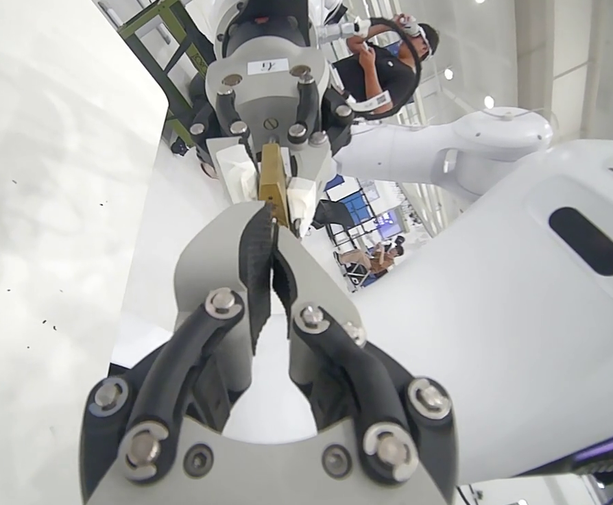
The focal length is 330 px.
1. distance the spot at 264,112 and the spot at 444,3
I need it in cm.
605.9
2. The spot at 326,358 from the spot at 604,114, distance in cm?
592.4
3. Depth to the spot at 264,112, please. I need it in cm.
18.2
4. Along the viewing direction, how far away is the spot at 104,64 in cm?
44.6
5. The spot at 609,71 or the spot at 326,358: which one is farther away from the camera?
spot at 609,71
6. What's the range from the camera to the spot at 604,114 in cm?
420.0
7. At what distance from the camera does the spot at 444,3 appear in cm?
461.5
